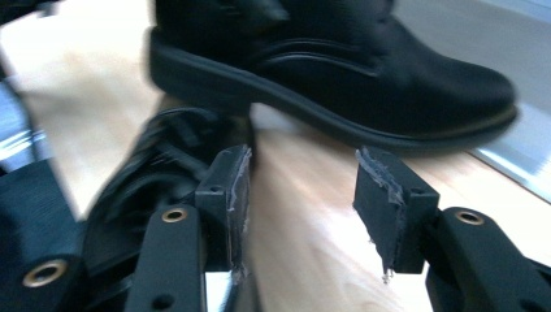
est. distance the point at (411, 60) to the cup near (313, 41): not in this picture
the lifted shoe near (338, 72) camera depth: 18.5cm
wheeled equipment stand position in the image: not in view
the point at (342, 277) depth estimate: 19.5cm
